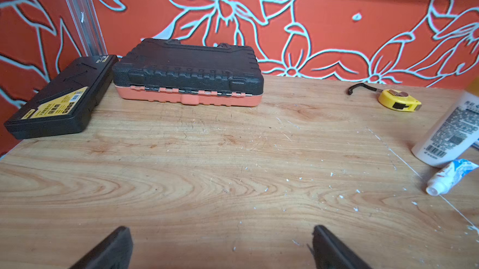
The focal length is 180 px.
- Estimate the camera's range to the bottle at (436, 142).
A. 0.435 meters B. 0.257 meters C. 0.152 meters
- B
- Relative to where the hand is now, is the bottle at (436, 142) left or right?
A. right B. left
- A
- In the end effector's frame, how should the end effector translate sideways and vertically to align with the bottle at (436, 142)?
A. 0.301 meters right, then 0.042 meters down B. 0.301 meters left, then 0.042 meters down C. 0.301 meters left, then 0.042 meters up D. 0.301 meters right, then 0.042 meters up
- A
